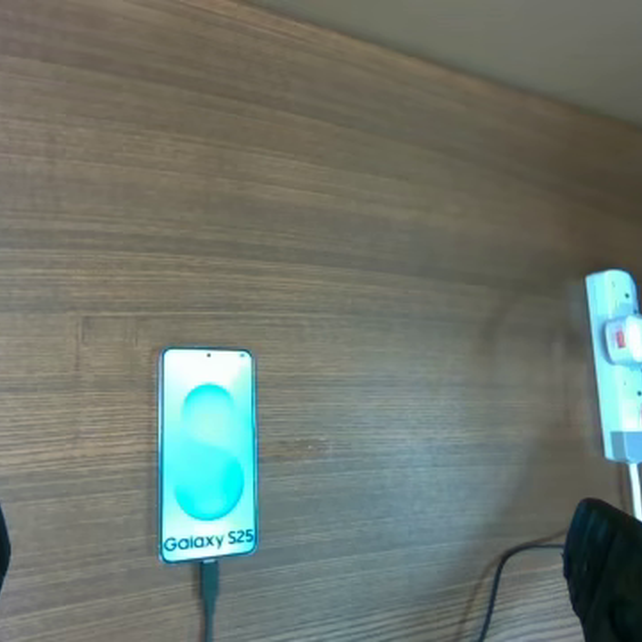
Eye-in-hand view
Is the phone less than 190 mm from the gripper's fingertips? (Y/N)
N
